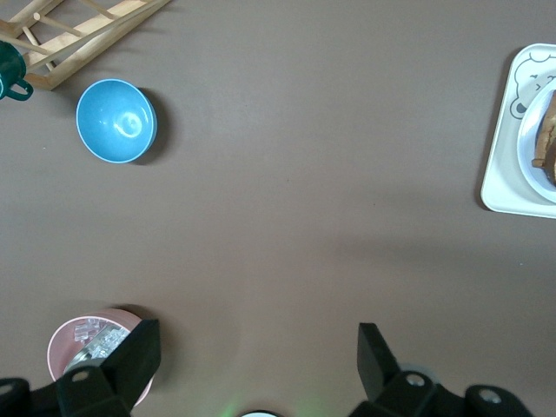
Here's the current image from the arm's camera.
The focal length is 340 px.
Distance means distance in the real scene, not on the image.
The direct distance between the spot at column 34, row 393 and the spot at column 129, row 395 works out to 0.031 m.
The range from the camera to the spot at column 34, row 393 is 0.103 m.
When the spot at column 129, row 395 and the spot at column 515, row 381 are compared by distance to the camera, the closer is the spot at column 129, row 395.
